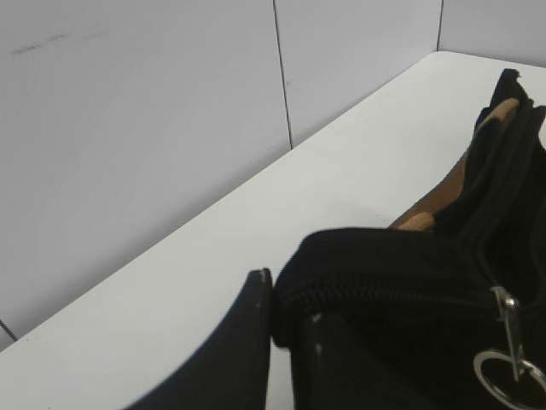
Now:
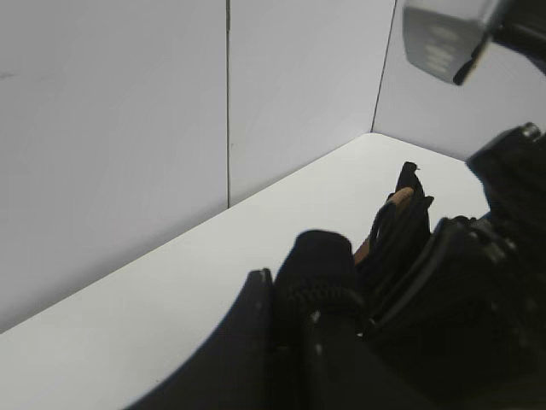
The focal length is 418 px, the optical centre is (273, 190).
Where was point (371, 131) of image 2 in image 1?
[437, 49]
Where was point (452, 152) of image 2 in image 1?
[535, 60]
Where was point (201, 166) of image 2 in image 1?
[259, 108]
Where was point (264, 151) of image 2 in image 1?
[322, 86]
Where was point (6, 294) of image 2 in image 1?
[96, 248]
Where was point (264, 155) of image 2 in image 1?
[323, 90]
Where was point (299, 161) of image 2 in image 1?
[360, 92]
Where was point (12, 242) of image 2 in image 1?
[93, 199]
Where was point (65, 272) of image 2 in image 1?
[144, 224]
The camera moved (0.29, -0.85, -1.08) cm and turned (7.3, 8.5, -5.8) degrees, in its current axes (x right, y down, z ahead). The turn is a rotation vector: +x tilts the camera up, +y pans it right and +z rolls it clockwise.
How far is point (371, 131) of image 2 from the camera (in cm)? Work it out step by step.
Match in image 1: (437, 49)
Lens distortion: small
Corrected for the turn = (437, 49) rotated by (-7.3, -8.5, 5.8) degrees = (375, 124)
Shift in y = 124 - 131 = -7 px, too small to triangulate
Depth: about 78.6 cm
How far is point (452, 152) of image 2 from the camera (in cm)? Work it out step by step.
Match in image 1: (535, 60)
Lens distortion: small
Corrected for the turn = (535, 60) rotated by (-7.3, -8.5, 5.8) degrees = (458, 145)
Shift in y = 145 - 152 = -7 px, too small to triangulate
Depth: about 70.0 cm
